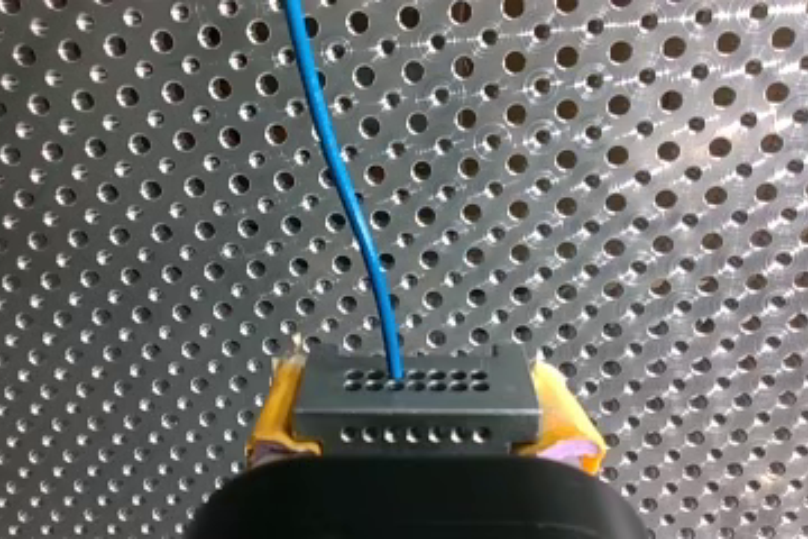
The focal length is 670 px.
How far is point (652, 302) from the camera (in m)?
0.30
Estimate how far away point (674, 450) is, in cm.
33.2
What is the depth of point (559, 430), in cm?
11.3
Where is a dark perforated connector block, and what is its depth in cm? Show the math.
Position in the image: (461, 407)
Edge pixels: (297, 399), (537, 399)
Span in pixels = 537 - 297 = 240 px
True span ~ 4.0 cm
Distance = focal length * true span / span in pixels = 670 * 4.0 / 240 = 11.2 cm
